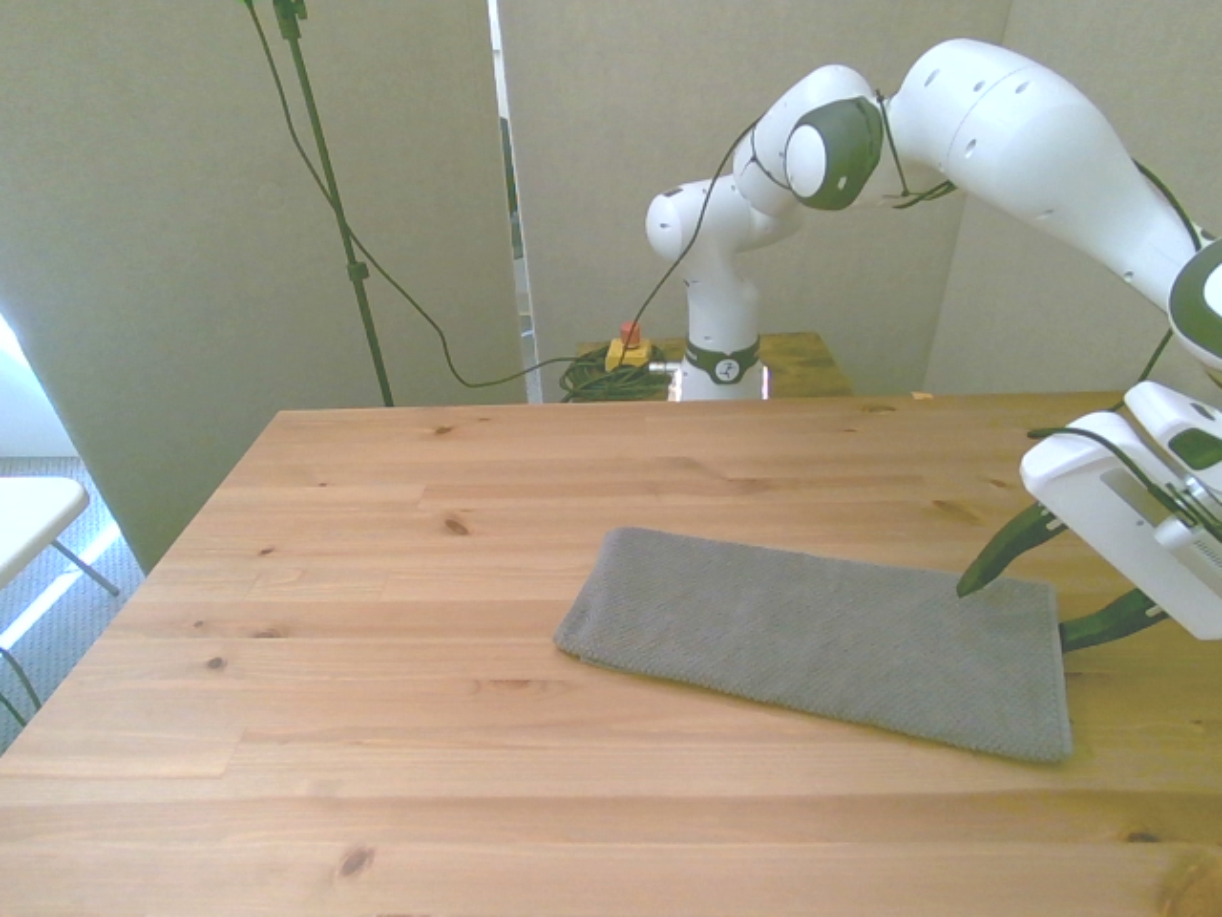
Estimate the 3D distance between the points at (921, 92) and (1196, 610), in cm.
48.5
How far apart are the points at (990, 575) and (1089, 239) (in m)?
0.312
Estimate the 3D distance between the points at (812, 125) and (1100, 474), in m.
0.431
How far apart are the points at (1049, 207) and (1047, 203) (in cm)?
0.5
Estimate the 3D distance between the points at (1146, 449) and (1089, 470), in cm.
3.6
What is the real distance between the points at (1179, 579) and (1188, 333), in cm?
17.4
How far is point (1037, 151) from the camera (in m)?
0.598
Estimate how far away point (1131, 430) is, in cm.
48.6
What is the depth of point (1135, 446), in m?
0.486
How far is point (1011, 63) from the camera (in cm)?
61.9
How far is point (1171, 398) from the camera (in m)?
0.488
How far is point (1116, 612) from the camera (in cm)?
56.4
